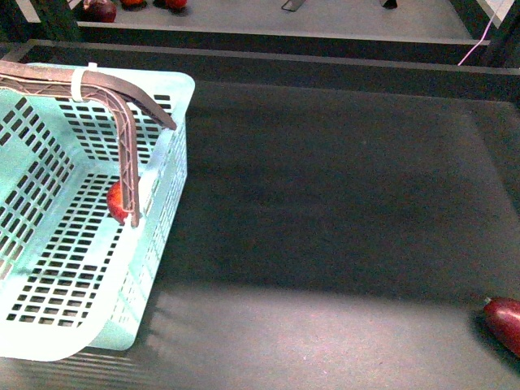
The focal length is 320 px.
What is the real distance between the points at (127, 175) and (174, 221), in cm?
23.8
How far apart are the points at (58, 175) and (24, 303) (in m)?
0.221
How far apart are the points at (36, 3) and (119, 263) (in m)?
0.736
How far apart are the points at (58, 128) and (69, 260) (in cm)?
22.5
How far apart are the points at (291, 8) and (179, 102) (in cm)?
87.0
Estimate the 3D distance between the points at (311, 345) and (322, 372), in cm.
3.4
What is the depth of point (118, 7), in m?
1.072
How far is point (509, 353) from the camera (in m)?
0.426
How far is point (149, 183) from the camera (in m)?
0.332
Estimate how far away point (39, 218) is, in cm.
53.1
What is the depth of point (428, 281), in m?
0.506
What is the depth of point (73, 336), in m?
0.261
